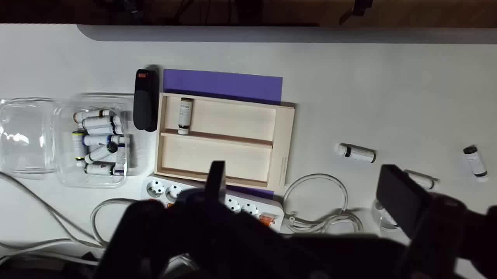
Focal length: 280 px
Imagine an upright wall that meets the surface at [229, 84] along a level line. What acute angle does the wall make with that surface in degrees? 90
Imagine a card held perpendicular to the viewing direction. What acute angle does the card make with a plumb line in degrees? 81
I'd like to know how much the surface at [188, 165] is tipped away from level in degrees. 1
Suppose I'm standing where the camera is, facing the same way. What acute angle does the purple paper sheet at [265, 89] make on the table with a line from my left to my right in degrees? 5
